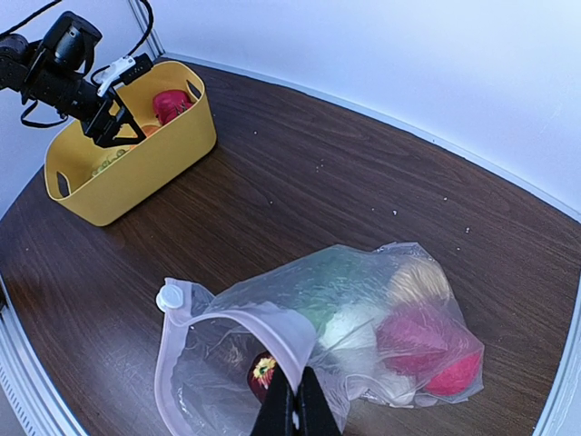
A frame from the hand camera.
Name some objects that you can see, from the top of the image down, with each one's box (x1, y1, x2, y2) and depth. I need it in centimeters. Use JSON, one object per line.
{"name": "yellow storage basket", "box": [44, 62, 216, 226], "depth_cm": 48.7}
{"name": "dark pink object", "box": [153, 90, 192, 125], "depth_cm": 51.6}

